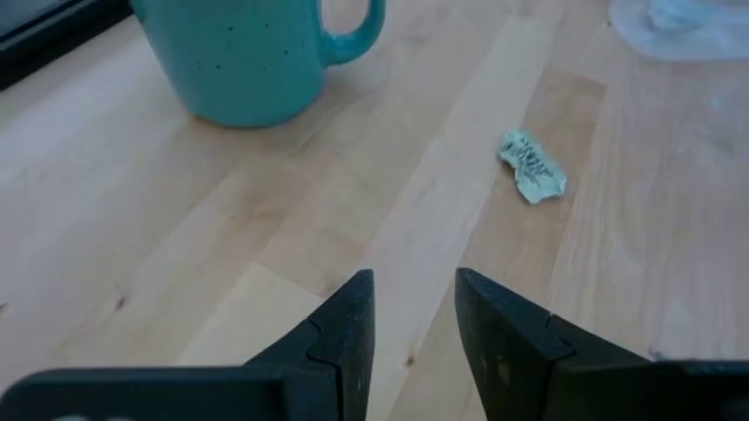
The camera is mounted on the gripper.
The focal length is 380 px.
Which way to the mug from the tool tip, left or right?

left

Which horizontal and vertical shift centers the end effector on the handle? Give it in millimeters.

left by 32 / up by 74

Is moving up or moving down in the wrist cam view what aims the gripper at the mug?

up

